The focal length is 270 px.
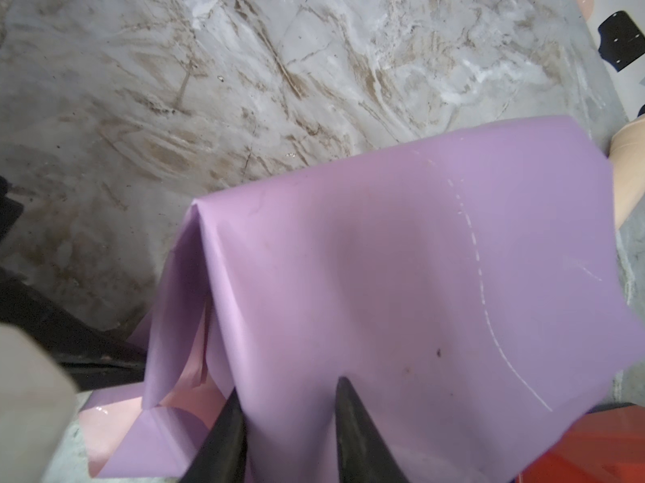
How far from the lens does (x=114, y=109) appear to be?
14.3cm

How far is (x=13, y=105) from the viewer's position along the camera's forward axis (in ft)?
0.410

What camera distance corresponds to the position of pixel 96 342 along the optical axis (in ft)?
0.325

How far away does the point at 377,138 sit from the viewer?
211 millimetres

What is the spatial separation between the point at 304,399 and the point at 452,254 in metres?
0.078

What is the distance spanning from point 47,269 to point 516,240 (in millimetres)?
226

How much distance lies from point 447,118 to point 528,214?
13.6 cm

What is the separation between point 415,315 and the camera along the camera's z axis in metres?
0.108

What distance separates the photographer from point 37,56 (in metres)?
0.131

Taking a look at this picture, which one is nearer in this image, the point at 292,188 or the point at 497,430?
the point at 292,188

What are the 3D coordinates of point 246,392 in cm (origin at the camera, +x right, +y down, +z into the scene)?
(-2.3, 4.2, 7.8)

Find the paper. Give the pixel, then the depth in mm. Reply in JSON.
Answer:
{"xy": [413, 272], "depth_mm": 109}

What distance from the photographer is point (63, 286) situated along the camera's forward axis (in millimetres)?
125

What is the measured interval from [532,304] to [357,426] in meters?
0.106

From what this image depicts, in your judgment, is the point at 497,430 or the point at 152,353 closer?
the point at 152,353

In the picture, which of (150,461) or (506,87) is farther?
(506,87)

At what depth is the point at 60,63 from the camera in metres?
0.135

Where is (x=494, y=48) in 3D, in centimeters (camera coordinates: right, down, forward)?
(16.1, -17.2, 27.6)
